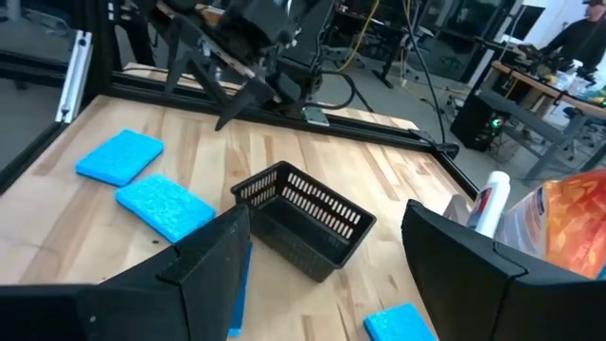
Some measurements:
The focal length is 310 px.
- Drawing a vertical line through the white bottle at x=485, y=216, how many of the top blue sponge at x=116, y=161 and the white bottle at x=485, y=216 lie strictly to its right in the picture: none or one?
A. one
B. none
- B
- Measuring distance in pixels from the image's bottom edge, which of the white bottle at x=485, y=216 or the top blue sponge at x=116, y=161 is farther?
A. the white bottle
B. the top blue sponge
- B
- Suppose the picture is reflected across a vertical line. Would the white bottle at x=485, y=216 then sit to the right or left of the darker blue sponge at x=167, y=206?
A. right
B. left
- B
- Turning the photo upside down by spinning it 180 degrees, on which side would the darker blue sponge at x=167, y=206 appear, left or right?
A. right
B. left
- A
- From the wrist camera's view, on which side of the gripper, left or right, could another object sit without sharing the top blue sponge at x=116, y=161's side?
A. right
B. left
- A
